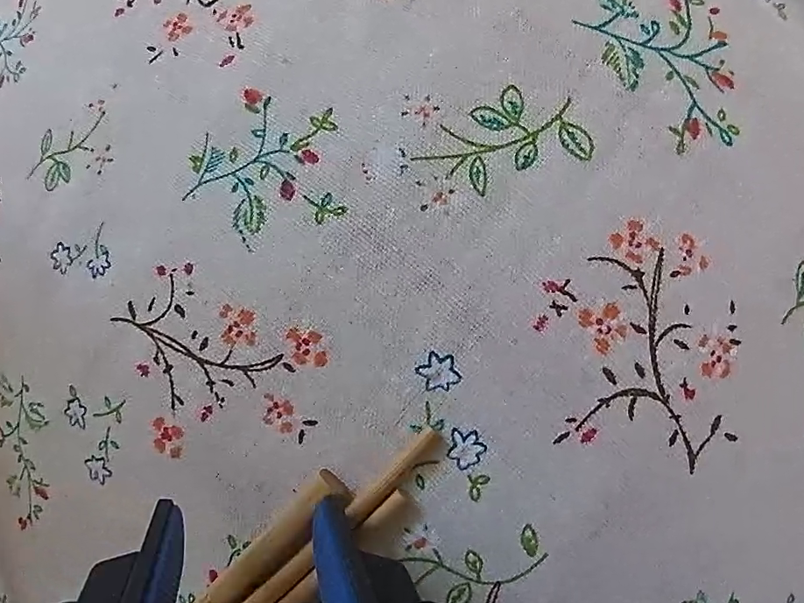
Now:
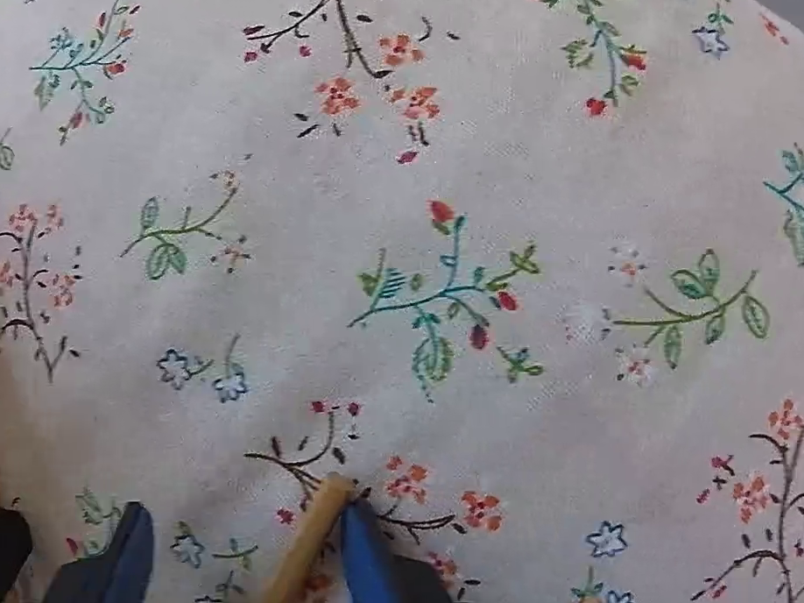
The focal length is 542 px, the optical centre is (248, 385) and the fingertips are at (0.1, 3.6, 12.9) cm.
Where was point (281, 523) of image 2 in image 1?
[141, 376]
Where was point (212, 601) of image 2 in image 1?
[96, 460]
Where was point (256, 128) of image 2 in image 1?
[120, 63]
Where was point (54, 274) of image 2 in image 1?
out of view
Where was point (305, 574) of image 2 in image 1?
[161, 425]
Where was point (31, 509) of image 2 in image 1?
out of view
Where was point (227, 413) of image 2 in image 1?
[97, 286]
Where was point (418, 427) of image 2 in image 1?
[242, 276]
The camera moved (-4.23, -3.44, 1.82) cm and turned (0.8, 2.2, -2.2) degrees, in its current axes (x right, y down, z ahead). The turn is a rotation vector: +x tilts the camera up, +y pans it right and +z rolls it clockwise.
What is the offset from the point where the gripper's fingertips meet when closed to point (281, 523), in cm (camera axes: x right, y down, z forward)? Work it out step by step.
In image 1: (141, 376)
Lens distortion: small
Without the rotation = (141, 376) rotated by (-0.8, -2.2, 2.2) degrees = (120, 379)
Parallax in x = 120 - 281 = -161 px
Pixels from centre = 120 - 248 = -128 px
Depth = (focal length * move right - pixels from centre * move ahead) / parallax = (542 * (-4.23) - (-128) * 1.82) / (-161) = (-2292.66 - (-232.96)) / (-161) = -2059.7 / (-161) = 12.8 cm
Right of the camera = (x - centre x) * depth / focal length = (281 - 248) * 12.8 / 542 = 0.8 cm
Down from the camera = (y - centre y) * depth / focal length = (523 - 385) * 12.8 / 542 = 3.3 cm
From the fingertips = (right, down, depth) - fingertips = (0.8, 3.3, 12.8) - (0.1, 3.6, 12.9) = (0.7, -0.3, -0.1) cm
Between the fingers? yes
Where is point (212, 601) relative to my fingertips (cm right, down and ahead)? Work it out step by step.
In image 1: (96, 460)
Lens distortion: small
Without the rotation = (96, 460) rotated by (-0.8, -2.2, 2.2) degrees = (70, 462)
Parallax in x = 70 - 212 = -142 px
Pixels from centre = 70 - 248 = -178 px
Depth = (focal length * move right - pixels from centre * move ahead) / parallax = (542 * (-4.23) - (-178) * 1.82) / (-142) = (-2292.66 - (-323.96)) / (-142) = -1968.7 / (-142) = 13.9 cm
Right of the camera ~ -1.0 cm
Down from the camera ~ 5.9 cm
From the fingertips = (right, down, depth) - fingertips = (-1.0, 5.9, 13.9) - (0.1, 3.6, 12.9) = (-1.1, 2.3, 1.0) cm
Between the fingers? no
